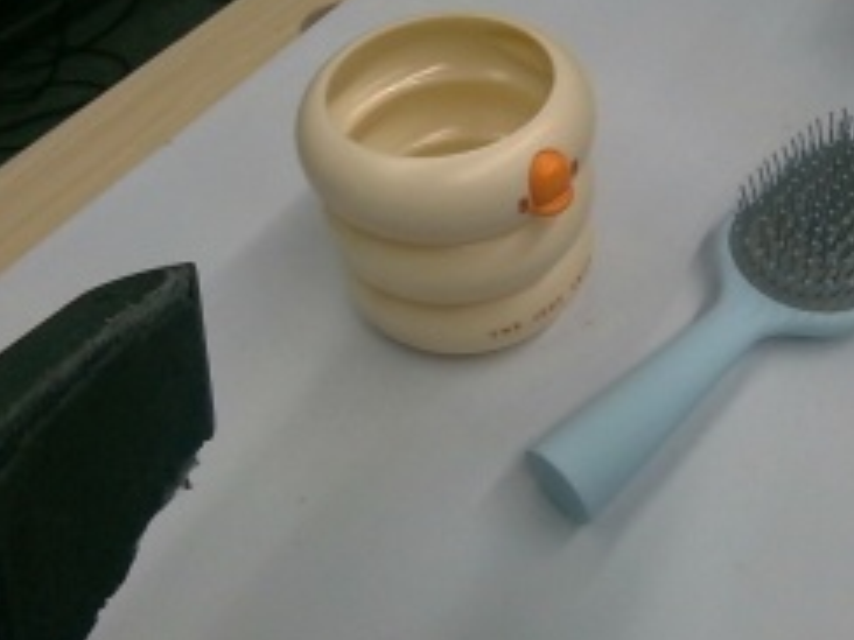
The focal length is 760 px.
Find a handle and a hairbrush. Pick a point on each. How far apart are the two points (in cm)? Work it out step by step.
Handle: at (600, 442), depth ≈ 24.5 cm
Hairbrush: at (838, 229), depth ≈ 29.4 cm
Offset in the image plane ≈ 12.0 cm
Depth offset = 29.4 - 24.5 = 4.9 cm
Distance = sqrt(offset in the image plane^2 + depth offset^2) = sqrt(12.0^2 + 4.9^2) = 13.0 cm
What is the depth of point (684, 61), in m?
0.42
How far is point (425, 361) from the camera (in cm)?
30.1
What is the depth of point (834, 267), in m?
0.29
